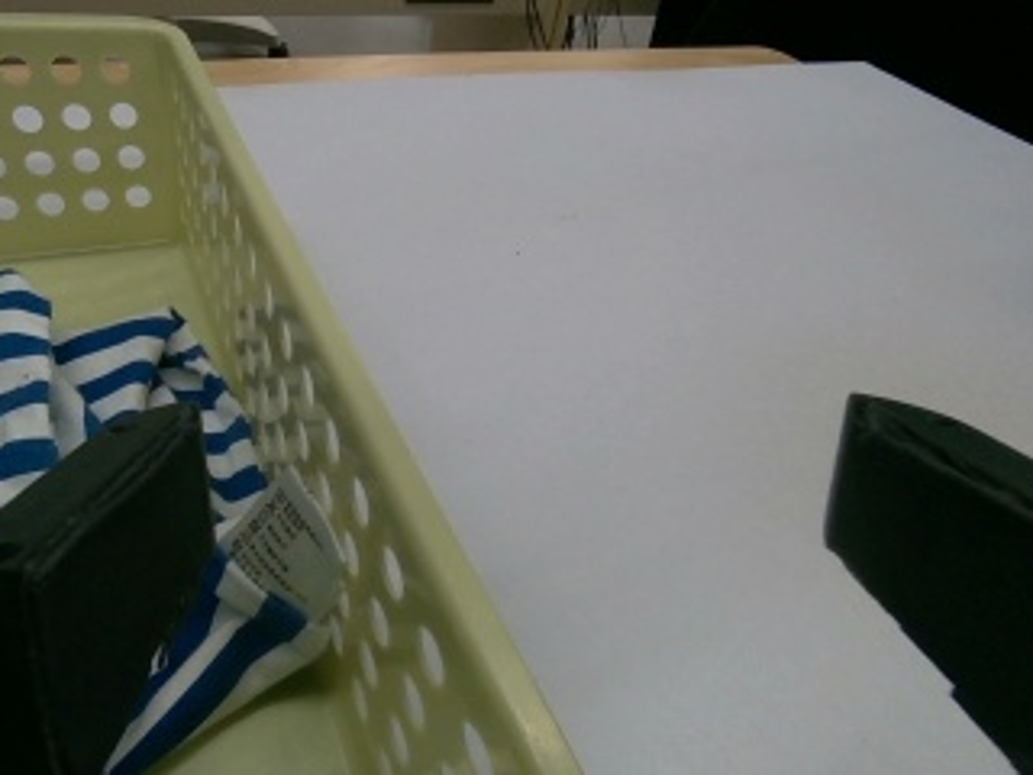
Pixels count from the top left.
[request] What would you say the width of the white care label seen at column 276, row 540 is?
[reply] 2.6 centimetres
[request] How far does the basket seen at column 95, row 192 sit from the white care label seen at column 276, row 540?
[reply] 18.2 centimetres
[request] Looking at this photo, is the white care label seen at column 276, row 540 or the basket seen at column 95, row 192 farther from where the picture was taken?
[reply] the basket
